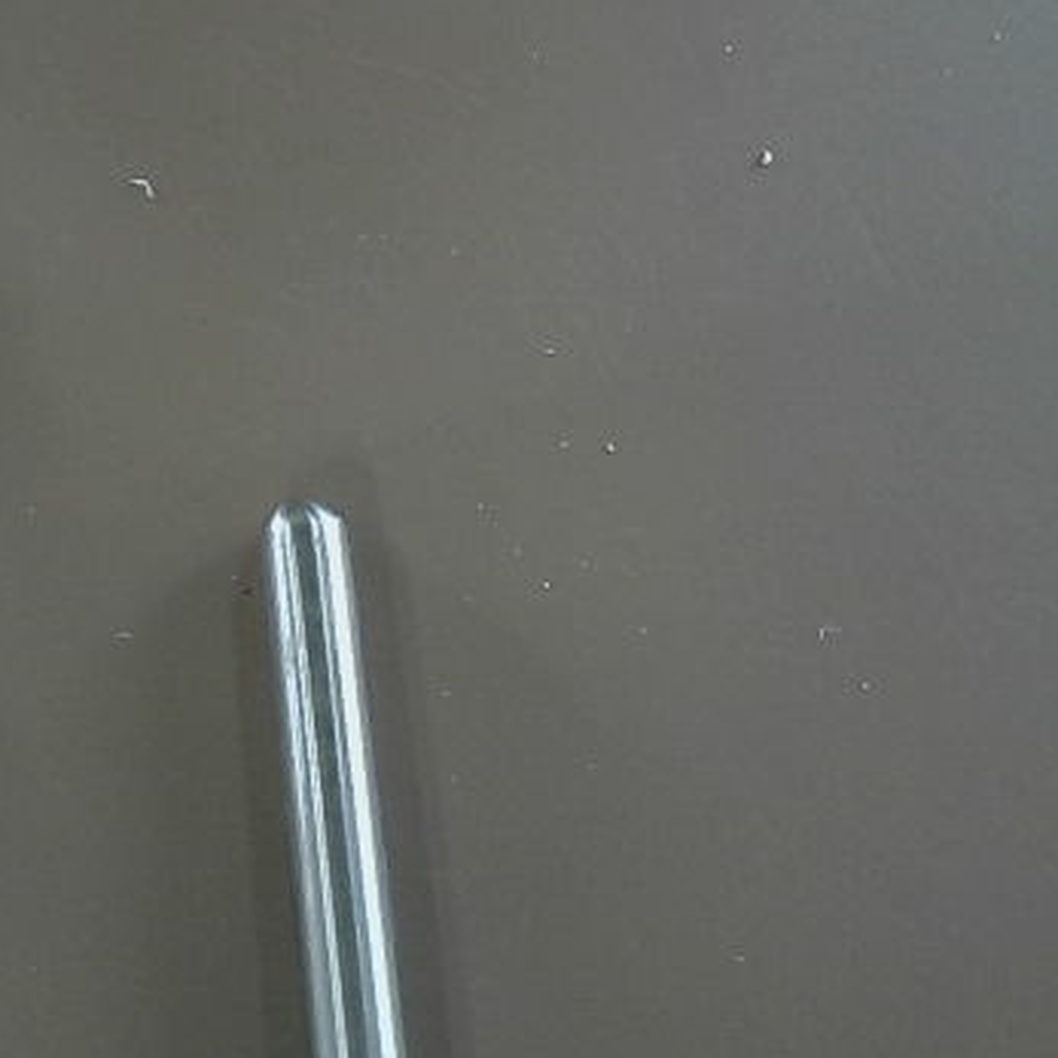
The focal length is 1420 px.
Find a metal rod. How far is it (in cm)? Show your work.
Location: (312, 605)
Edge pixels: (288, 789), (373, 780)
Size in pixels = sqrt((373 - 288)**2 + (789 - 780)**2) = 85 px
Actual size ~ 2.2 cm
Depth = focal length * actual size / size in pixels = 1420 * 2.2 / 85 = 36.8 cm
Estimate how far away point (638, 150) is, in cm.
40.7
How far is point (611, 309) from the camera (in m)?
0.396
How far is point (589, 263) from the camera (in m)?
0.399
